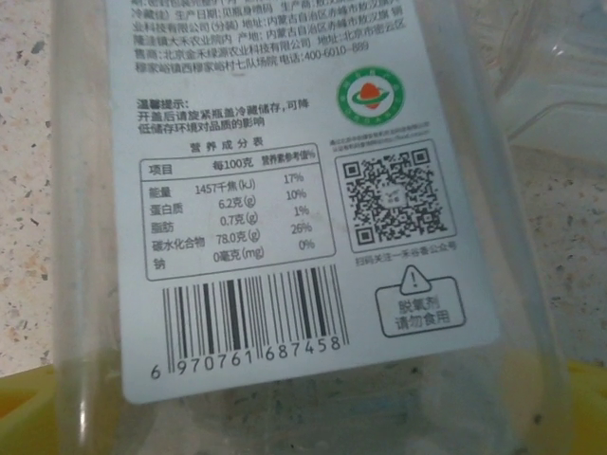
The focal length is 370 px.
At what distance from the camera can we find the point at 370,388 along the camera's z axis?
0.349 ft

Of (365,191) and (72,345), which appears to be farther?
(72,345)

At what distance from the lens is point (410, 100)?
0.068 meters

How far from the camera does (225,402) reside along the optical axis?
104 millimetres

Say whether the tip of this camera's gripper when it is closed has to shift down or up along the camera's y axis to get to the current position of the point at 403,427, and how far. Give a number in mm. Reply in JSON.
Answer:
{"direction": "down", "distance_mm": 21}

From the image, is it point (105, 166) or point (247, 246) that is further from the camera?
point (105, 166)

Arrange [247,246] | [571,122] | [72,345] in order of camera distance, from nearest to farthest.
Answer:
[247,246]
[72,345]
[571,122]

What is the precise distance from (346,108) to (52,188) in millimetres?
101

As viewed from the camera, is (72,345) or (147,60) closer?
(147,60)

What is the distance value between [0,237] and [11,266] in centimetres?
1.0

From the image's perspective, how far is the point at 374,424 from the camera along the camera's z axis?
105 mm

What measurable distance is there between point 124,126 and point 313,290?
0.045 meters

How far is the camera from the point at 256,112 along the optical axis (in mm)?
67

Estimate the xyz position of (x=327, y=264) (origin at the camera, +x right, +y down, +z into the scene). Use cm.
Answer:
(0.4, 0.6, 6.2)

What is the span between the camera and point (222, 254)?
61mm

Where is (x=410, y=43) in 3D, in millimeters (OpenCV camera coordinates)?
(20, -36, 71)

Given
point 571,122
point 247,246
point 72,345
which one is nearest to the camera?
point 247,246

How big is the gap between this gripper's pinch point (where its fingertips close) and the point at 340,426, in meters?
0.026

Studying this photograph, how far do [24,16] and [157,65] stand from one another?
0.102 meters

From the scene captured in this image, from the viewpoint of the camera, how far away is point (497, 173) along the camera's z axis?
0.394 ft

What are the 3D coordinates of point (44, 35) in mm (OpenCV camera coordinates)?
(-90, -68, 127)

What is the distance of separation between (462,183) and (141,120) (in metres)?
0.058

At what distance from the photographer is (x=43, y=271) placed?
0.111m

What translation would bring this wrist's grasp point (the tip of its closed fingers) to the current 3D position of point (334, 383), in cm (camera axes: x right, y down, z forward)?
(0.7, 0.9, 1.3)

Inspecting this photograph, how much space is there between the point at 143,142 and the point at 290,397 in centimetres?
7.8

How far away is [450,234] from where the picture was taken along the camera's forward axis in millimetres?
64

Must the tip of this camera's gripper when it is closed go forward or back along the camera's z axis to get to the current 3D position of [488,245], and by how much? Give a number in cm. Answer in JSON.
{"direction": "forward", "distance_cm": 2.1}
